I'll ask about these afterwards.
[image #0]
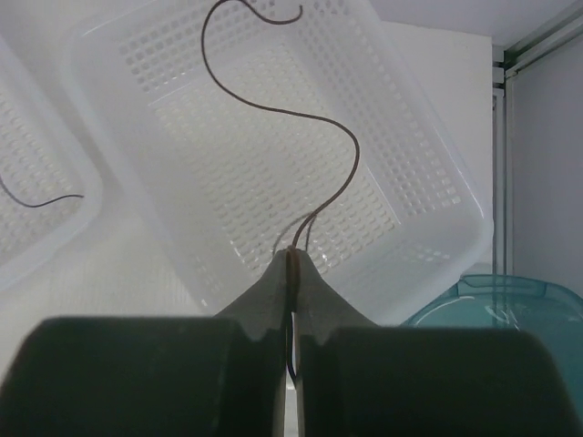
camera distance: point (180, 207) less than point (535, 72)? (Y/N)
Y.
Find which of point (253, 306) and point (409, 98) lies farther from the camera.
point (409, 98)
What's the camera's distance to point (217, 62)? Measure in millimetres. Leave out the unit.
434
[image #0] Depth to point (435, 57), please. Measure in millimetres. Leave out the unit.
522
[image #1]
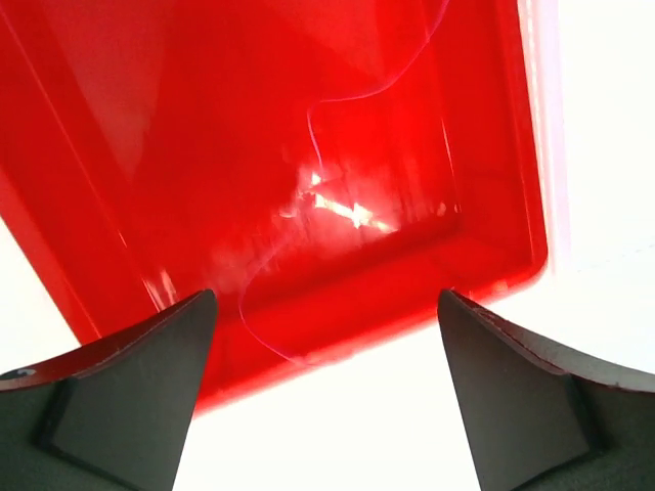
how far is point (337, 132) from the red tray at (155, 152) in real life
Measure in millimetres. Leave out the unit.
125
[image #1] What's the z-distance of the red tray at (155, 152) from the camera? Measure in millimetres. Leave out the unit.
268
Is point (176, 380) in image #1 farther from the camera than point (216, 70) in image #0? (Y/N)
N.
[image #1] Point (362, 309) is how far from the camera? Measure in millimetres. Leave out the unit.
283
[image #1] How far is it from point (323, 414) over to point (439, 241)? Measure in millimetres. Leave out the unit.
187
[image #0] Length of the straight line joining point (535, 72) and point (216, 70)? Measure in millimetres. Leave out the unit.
444
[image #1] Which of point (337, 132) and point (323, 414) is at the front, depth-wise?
point (337, 132)
